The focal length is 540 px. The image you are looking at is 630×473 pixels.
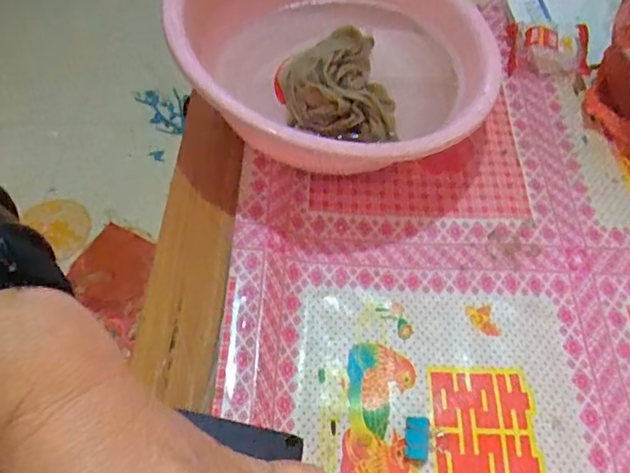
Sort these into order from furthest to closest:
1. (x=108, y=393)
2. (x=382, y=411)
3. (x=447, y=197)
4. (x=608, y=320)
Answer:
(x=447, y=197) > (x=608, y=320) > (x=382, y=411) > (x=108, y=393)

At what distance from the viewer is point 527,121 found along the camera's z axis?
0.631 meters

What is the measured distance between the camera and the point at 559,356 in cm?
47.9

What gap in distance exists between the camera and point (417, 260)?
1.751 feet

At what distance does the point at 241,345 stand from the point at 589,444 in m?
0.298

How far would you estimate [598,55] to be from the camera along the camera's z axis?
2.243 feet

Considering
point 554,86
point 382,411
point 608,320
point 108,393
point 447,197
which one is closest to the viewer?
point 108,393

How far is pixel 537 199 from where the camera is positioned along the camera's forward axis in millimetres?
569

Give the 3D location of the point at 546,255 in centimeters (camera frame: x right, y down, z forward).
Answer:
(23.0, 1.8, 53.4)

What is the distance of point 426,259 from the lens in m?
0.534

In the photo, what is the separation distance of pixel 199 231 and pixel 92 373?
0.350m

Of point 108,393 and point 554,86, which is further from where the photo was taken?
point 554,86

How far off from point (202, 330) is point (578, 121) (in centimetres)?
49.3

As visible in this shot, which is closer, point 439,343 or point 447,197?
point 439,343

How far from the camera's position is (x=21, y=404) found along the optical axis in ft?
0.512

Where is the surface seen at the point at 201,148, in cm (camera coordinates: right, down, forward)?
(-11.7, -9.0, 55.4)

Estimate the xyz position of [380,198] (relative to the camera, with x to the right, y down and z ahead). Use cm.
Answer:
(7.0, -4.1, 57.2)

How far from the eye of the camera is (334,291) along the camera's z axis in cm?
51.5

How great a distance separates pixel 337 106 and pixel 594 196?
29.1 cm

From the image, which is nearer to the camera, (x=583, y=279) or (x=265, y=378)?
(x=265, y=378)

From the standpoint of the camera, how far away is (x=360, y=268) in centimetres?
52.7

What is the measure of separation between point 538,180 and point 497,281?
141 millimetres

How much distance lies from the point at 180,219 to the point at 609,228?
0.433m
